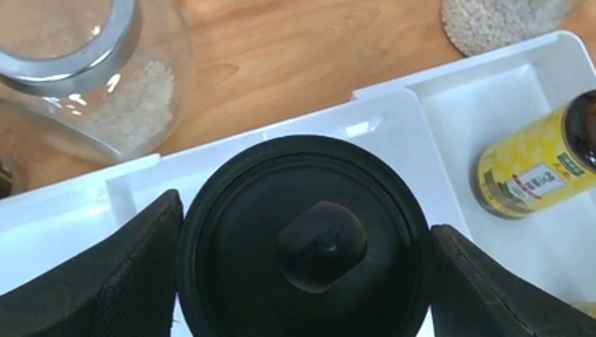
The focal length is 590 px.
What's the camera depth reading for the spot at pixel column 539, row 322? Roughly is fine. 8 centimetres
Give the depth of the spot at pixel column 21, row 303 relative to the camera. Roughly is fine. 9 centimetres
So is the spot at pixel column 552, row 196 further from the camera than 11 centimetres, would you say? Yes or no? yes
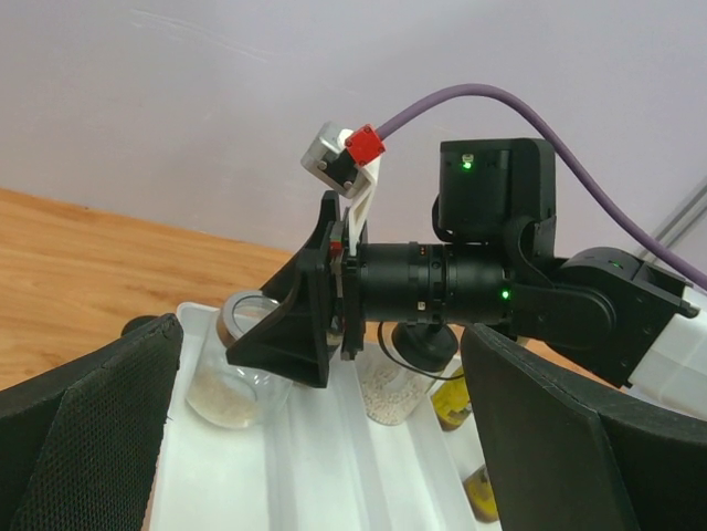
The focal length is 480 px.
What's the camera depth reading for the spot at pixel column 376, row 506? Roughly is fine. 41 centimetres
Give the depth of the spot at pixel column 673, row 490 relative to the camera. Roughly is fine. 6 centimetres
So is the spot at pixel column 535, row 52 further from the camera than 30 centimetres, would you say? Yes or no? yes
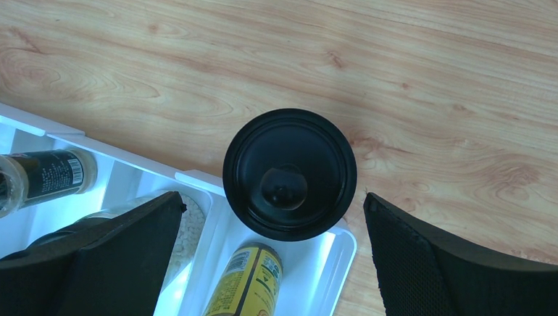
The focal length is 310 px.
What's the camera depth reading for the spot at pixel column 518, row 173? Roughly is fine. 24 centimetres
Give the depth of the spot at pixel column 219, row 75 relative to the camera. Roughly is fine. 25 centimetres
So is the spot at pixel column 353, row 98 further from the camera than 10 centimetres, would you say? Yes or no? yes
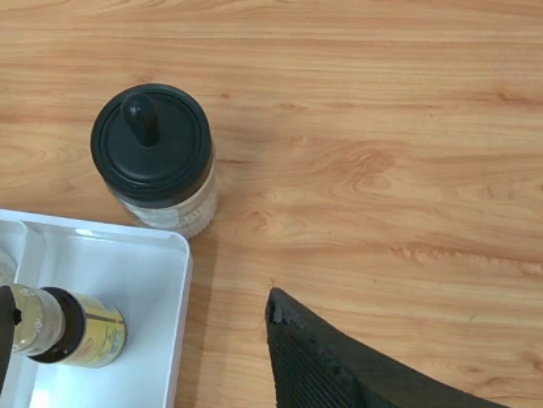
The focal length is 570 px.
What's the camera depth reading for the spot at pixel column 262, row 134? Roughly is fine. 40 centimetres
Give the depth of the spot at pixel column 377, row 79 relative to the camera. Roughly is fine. 42 centimetres
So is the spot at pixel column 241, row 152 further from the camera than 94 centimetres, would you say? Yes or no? no
